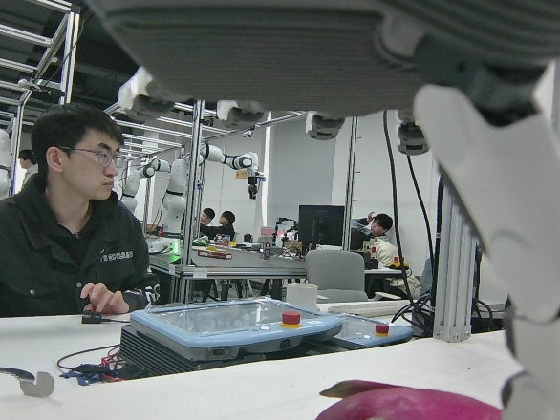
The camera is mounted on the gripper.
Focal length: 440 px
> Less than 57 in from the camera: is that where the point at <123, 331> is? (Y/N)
Y
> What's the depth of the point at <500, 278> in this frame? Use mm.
Close to 77 mm.
